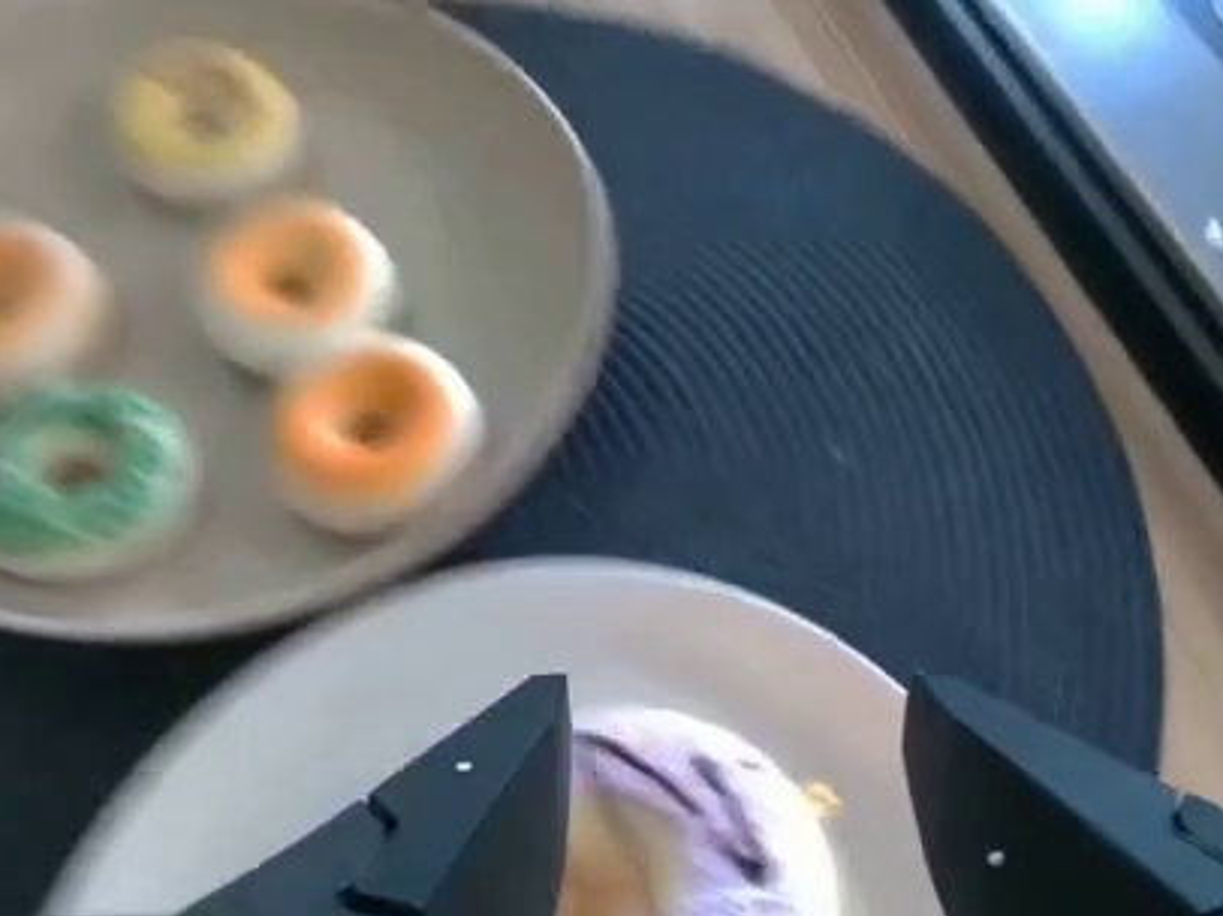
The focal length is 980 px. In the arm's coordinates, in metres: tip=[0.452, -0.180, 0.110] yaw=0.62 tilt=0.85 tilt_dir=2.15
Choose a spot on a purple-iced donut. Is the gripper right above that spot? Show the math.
Purple-iced donut: at (691, 875)
Where the gripper would land: (710, 825)
Offset right in the image: about -0.003 m
Offset up in the image: about -0.008 m
Image right, in the arm's axes = (cos(yaw), sin(yaw)) = (cos(0.62), sin(0.62)) = (0.814, 0.581)
Image up, in the arm's axes = (-sin(yaw), cos(yaw)) = (-0.581, 0.814)
Move = offset right * image right + offset up * image up = -0.003 * (0.814, 0.581) + (-0.008) * (-0.581, 0.814) = (0.002, -0.008) m
Goal = tip + move = (0.452, -0.180) + (0.002, -0.008) = (0.454, -0.188) m
Distance to move = sqrt(0.002^2 + (-0.008)^2) = 0.008 m
Lined up (within 0.02 m)? 0.008 < 0.02, so yes
